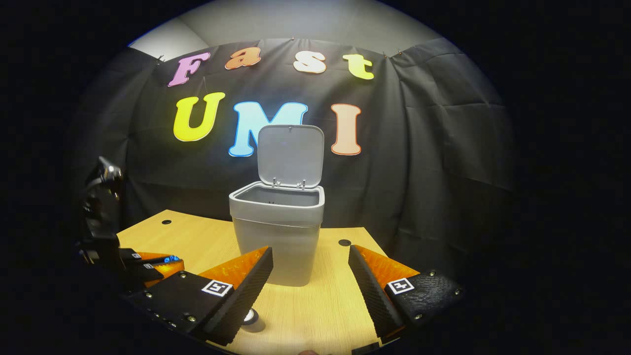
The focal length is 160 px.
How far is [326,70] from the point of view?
0.662m

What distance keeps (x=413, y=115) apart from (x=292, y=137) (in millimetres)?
715

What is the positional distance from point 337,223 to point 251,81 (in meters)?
0.972

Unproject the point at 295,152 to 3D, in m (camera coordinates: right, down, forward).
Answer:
(-0.049, -0.094, 0.440)

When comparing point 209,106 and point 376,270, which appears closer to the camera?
point 376,270

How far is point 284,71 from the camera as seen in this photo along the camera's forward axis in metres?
0.633

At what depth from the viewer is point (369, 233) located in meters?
0.824

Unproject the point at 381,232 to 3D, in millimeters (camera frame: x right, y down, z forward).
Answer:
(412, 348, 827)

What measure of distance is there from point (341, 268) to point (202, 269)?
0.442 meters

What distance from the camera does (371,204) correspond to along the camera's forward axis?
0.792 meters

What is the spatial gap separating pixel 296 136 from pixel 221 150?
0.445 meters

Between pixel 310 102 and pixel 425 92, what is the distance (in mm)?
660

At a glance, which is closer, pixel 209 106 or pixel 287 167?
pixel 287 167

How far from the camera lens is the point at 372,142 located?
75.3 centimetres

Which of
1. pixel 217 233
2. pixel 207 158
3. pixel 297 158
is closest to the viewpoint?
pixel 297 158

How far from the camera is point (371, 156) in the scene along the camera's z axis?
0.763 meters

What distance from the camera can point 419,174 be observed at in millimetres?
674

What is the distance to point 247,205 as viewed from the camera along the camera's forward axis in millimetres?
274

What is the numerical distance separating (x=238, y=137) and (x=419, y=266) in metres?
1.224

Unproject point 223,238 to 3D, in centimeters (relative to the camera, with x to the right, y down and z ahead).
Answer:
(-35.0, 25.7, 50.4)

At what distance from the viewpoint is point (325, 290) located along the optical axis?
0.324 meters

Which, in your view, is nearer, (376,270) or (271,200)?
(376,270)

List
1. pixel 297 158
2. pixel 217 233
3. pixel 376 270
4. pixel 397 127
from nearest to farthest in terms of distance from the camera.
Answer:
pixel 376 270
pixel 297 158
pixel 217 233
pixel 397 127
